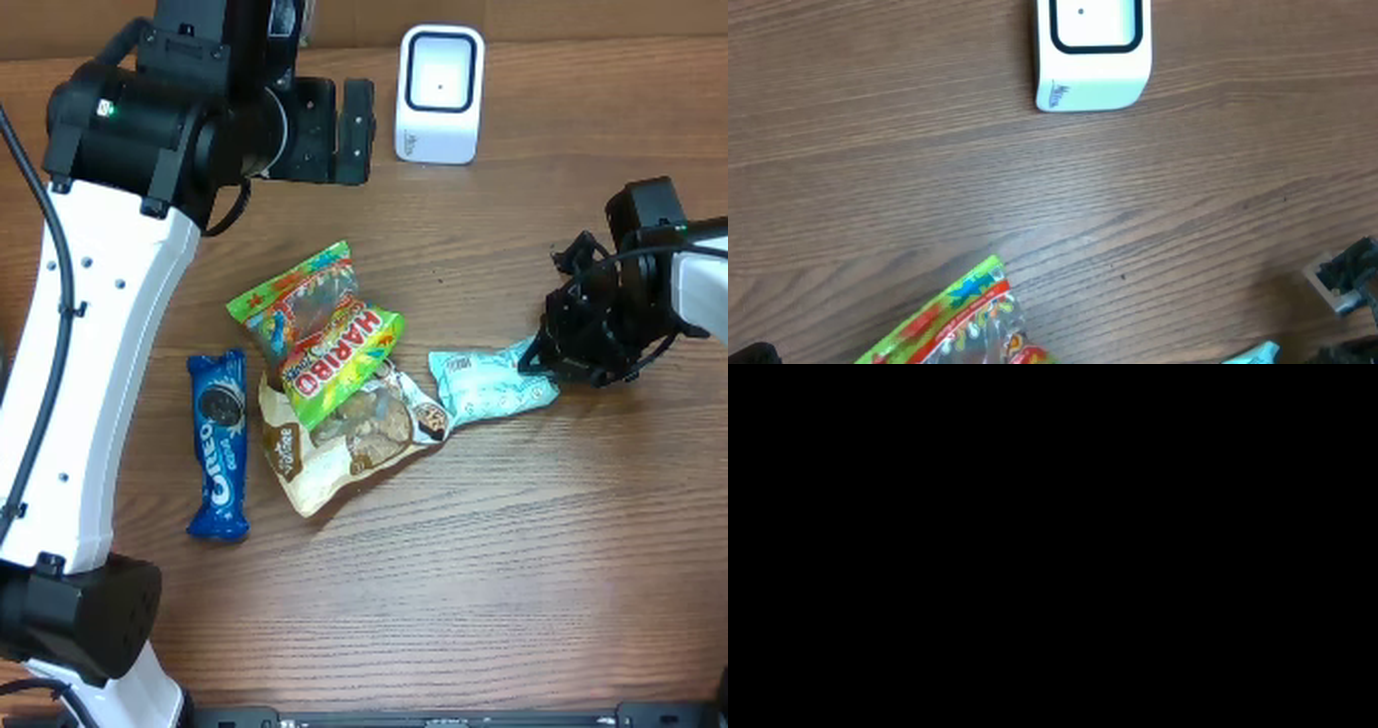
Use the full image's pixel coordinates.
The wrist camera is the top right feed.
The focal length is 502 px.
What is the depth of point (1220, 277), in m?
0.419
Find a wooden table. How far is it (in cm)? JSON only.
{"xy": [777, 149], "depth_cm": 39.7}
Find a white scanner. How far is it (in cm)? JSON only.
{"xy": [1091, 17], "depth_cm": 37.8}
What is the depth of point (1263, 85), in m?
0.464
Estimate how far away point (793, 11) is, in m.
0.424
